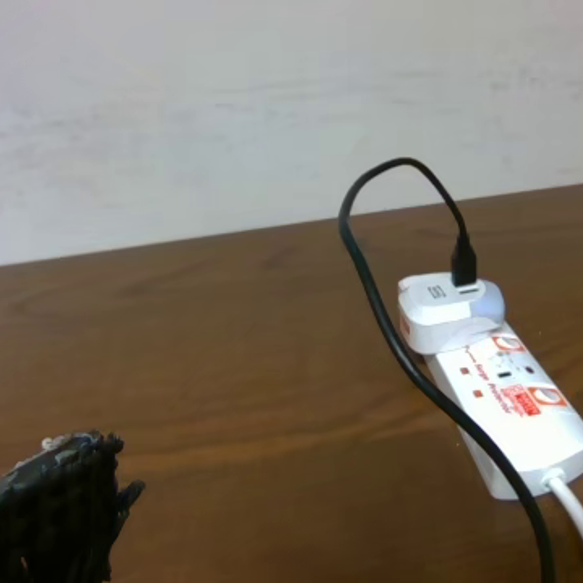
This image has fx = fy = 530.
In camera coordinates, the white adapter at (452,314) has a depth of 13.3 inches.
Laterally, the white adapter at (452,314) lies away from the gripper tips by 2.1 inches right.
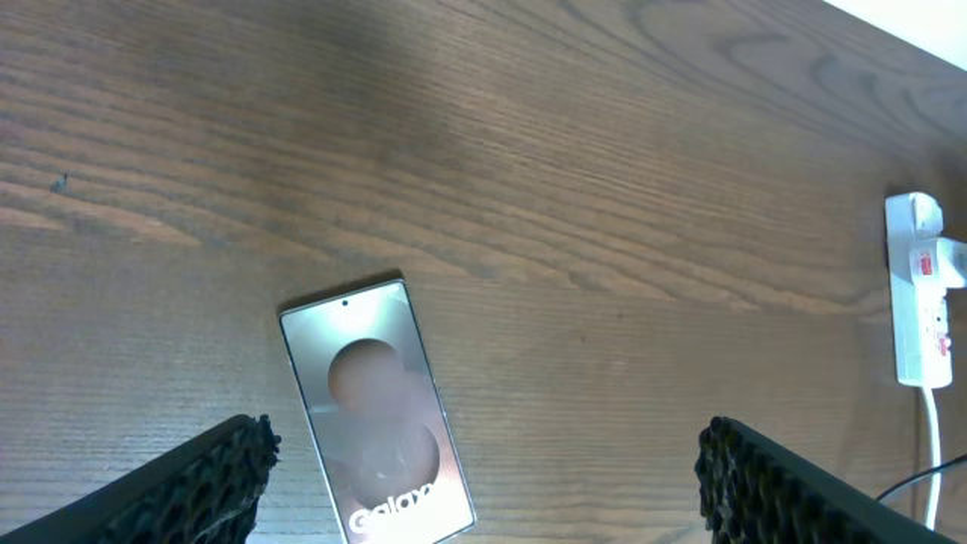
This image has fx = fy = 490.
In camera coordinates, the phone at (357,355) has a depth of 11.3 inches.
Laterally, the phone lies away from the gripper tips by 3.0 inches left.
